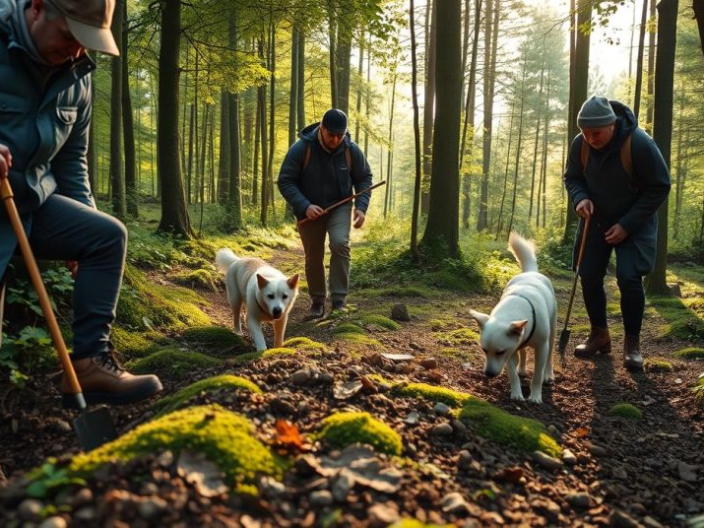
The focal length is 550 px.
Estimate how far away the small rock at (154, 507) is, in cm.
178.7
